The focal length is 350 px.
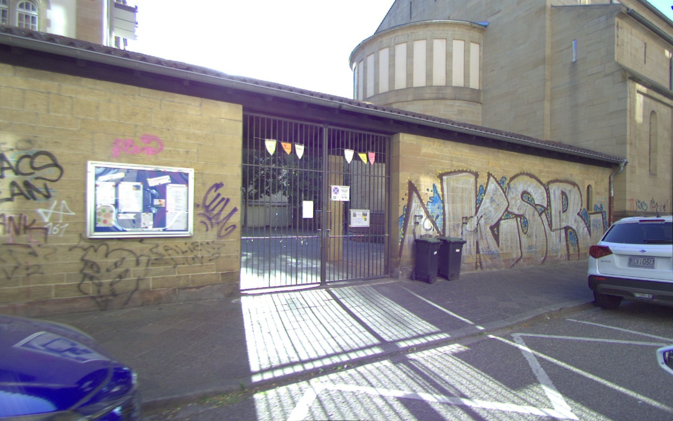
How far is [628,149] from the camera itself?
41.9 feet

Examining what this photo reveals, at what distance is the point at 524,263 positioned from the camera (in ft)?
32.7

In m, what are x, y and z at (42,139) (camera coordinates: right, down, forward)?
(-3.89, -0.93, 4.53)

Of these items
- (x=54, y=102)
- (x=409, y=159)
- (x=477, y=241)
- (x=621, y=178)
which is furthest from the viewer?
(x=621, y=178)

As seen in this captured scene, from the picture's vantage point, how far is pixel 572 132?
13932mm

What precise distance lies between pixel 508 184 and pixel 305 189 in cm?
2091

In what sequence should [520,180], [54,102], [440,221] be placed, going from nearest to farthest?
[54,102], [440,221], [520,180]

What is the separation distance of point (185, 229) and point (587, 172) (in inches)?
515

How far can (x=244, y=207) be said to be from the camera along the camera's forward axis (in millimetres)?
33546

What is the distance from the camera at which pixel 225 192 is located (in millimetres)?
5748

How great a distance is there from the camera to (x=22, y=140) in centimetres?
448

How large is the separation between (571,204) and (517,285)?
6.36m

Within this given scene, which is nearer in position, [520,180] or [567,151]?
[520,180]

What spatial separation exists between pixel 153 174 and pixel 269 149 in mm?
1968

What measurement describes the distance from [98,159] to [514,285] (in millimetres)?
7575

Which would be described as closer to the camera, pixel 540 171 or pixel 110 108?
pixel 110 108

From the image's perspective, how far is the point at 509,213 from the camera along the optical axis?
32.0ft

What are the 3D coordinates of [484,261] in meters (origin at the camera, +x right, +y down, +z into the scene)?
(3.88, 1.25, 9.19)

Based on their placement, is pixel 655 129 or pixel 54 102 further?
pixel 655 129

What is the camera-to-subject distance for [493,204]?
938cm

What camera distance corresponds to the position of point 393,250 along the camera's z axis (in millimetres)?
7788

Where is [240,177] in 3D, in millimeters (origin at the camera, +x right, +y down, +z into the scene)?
(-1733, -597, 6047)

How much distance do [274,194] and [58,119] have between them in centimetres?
3549
